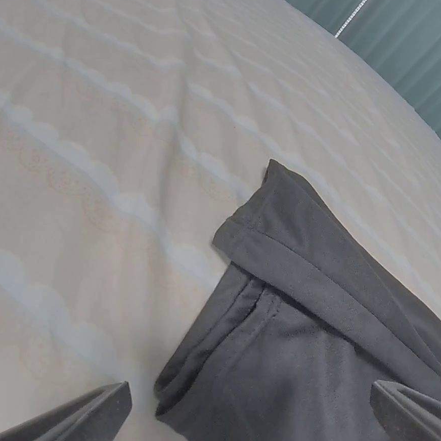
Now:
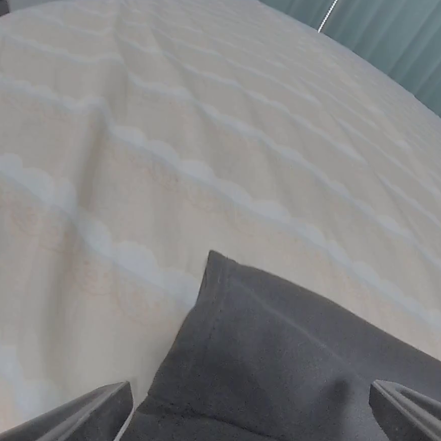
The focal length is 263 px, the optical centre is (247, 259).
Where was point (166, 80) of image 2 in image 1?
[222, 60]
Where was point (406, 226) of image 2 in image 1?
[385, 196]
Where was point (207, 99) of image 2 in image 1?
[251, 79]
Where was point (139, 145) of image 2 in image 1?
[209, 99]
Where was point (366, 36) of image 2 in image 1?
[379, 48]
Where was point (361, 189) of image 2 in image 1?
[355, 163]
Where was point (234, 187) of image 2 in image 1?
[270, 140]
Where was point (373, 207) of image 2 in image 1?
[362, 177]
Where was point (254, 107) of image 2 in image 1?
[283, 92]
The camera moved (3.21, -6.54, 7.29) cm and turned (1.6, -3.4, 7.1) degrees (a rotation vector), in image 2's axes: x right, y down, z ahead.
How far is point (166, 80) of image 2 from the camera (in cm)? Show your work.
Same point in image 1: (222, 60)
Lens distortion: too large to triangulate
Depth ≈ 21.4 cm
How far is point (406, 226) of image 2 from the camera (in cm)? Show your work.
Same point in image 1: (385, 196)
Lens distortion: too large to triangulate
Depth ≈ 24.2 cm
